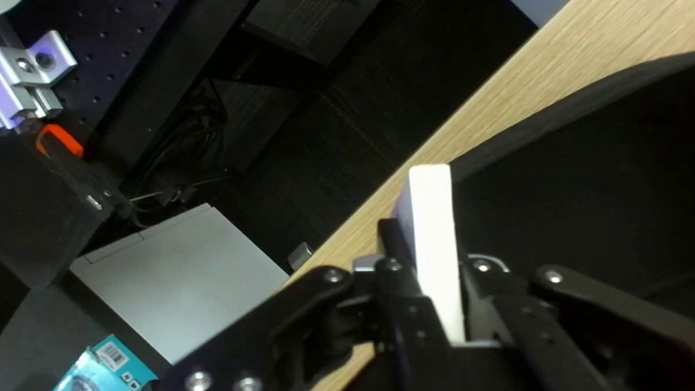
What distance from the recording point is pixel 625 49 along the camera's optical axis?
25.3cm

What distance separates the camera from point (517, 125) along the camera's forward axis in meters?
0.26

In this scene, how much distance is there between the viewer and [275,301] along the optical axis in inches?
4.27

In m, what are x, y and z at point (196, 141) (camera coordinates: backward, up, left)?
(-0.561, 0.071, 0.200)

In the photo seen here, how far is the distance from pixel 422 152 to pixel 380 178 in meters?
0.83

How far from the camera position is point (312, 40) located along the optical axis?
3.286 ft

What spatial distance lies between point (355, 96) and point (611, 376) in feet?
3.34

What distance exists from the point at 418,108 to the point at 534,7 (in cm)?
32.5

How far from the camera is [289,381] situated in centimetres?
9.8

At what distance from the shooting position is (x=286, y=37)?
41.55 inches

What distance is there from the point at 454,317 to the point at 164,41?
346 mm

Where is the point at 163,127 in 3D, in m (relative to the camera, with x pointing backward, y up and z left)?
(-0.392, 0.063, 0.169)

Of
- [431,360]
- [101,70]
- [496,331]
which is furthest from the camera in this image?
[101,70]

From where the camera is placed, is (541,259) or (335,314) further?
(541,259)

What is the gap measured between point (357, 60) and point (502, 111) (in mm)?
831

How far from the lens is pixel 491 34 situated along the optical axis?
3.243 feet

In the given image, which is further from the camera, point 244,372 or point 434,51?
point 434,51

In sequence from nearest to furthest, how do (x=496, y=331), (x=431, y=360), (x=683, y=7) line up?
(x=431, y=360), (x=496, y=331), (x=683, y=7)

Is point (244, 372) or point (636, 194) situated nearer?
point (244, 372)

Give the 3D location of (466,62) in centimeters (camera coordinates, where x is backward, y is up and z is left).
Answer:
(-101.3, 31.3, -27.9)

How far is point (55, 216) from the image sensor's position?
1.373ft

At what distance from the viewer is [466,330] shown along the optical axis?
5.00 inches

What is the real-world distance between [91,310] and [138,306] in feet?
0.27
